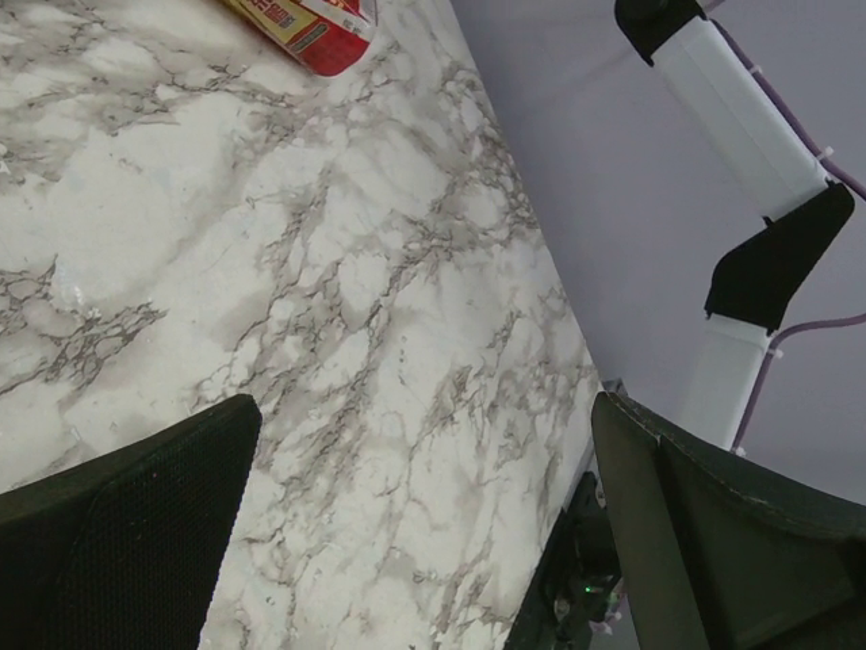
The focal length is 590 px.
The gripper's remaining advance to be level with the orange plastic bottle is 14 inches.
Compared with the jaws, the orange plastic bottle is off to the left.
